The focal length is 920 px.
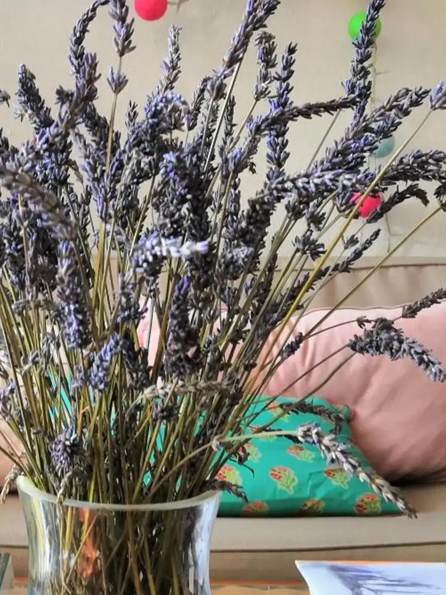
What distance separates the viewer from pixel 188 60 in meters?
2.09

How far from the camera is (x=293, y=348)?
557 mm

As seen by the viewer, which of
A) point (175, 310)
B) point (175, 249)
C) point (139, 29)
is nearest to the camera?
point (175, 249)

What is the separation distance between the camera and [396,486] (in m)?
1.74

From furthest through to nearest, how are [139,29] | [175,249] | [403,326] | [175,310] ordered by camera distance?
1. [139,29]
2. [403,326]
3. [175,310]
4. [175,249]

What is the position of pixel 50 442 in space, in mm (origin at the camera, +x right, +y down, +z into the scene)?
(-92, 76, 483)

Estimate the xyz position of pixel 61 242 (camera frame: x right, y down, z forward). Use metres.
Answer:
(-0.08, -0.03, 0.43)

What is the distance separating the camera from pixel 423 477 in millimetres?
1764

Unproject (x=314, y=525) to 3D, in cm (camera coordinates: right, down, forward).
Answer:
(13, 33, 138)

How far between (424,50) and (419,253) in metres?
0.48

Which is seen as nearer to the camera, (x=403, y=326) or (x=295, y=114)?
(x=295, y=114)

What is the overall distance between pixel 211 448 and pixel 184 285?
0.09 meters

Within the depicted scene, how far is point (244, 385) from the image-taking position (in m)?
0.51

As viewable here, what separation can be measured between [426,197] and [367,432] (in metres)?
1.31

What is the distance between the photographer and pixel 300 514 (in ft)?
4.74

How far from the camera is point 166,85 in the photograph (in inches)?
20.1

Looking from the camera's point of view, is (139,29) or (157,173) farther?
(139,29)

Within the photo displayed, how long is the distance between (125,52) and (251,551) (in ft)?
3.14

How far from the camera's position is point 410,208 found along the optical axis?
2225 millimetres

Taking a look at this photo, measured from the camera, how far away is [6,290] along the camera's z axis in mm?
496

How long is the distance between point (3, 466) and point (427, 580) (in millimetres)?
839

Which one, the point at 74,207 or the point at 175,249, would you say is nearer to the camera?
the point at 175,249

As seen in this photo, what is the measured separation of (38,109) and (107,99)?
1.56 metres
